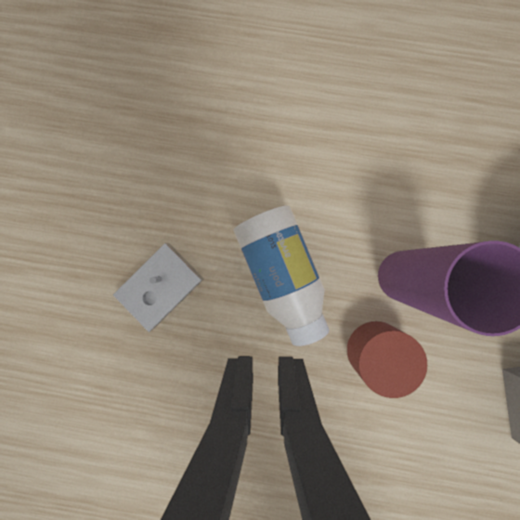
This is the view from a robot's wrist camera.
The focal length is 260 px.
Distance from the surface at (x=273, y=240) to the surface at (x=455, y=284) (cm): 14 cm
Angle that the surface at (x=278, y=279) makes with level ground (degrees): 17 deg
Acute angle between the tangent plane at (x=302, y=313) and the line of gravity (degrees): 62 deg
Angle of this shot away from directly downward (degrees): 2 deg
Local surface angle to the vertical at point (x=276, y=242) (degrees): 85 deg
